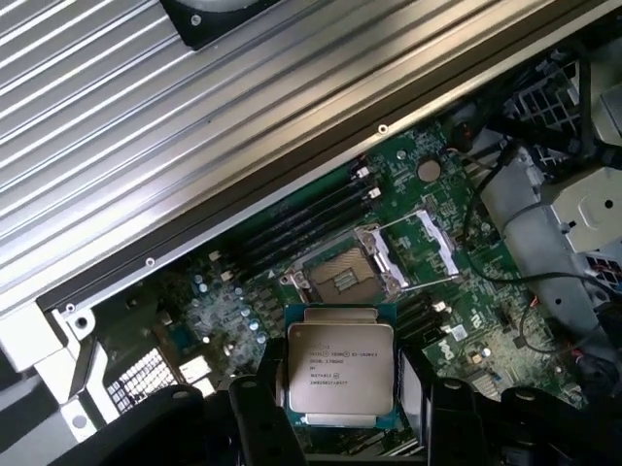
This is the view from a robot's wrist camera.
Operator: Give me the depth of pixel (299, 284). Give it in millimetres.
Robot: approximately 346 millimetres
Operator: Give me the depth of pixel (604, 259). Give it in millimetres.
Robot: approximately 327 millimetres
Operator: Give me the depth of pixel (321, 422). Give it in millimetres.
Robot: approximately 140 millimetres
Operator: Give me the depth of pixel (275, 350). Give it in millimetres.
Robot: approximately 135 millimetres
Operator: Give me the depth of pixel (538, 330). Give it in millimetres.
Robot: approximately 350 millimetres
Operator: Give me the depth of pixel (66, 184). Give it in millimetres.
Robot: approximately 367 millimetres
